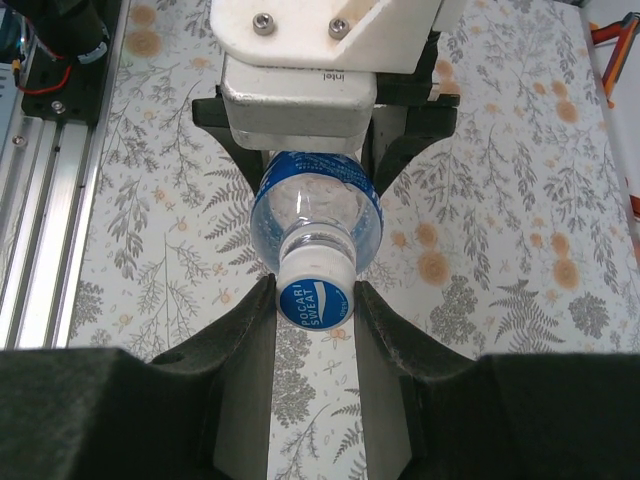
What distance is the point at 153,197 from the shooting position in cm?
41.6

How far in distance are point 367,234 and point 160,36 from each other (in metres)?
0.435

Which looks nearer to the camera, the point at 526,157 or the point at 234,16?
the point at 234,16

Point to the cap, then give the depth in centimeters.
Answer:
(316, 298), 13.6 centimeters

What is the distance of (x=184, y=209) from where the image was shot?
1.378 feet

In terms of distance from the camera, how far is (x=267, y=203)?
17.5 centimetres

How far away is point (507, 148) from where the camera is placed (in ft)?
1.818

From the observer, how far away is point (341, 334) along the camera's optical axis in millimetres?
93

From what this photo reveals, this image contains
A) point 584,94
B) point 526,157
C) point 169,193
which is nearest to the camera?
point 169,193

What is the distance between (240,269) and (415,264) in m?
0.204

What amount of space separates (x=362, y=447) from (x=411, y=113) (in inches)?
5.33

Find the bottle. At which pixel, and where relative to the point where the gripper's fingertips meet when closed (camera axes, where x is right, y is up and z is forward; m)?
(300,215), offset (-0.007, 0.029, 0.015)

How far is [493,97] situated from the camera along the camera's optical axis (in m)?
0.576

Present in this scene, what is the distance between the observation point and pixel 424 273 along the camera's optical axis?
1.534 feet

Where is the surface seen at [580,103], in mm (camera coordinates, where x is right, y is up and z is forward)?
(411, 214, 618)

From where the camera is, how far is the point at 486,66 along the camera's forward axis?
59.1 centimetres

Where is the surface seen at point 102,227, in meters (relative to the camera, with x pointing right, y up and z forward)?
(-0.222, 0.011, 0.395)

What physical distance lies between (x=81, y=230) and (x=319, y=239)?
13.46 inches

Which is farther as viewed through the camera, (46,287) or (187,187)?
(187,187)
